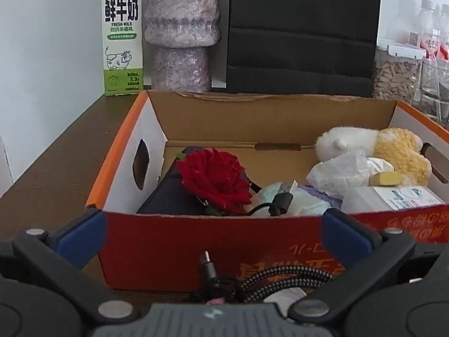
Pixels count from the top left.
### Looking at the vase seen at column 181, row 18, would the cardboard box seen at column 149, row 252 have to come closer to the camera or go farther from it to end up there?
Farther

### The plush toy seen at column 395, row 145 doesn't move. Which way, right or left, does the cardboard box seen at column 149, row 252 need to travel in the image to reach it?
Right

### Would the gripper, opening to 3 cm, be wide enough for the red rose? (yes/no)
No

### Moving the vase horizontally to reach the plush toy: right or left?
Right

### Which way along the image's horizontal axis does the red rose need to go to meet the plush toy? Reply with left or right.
Right

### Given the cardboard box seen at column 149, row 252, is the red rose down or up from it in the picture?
Up

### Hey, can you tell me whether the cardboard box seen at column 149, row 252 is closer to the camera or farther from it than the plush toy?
Closer

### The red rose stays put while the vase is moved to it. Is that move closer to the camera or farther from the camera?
Closer

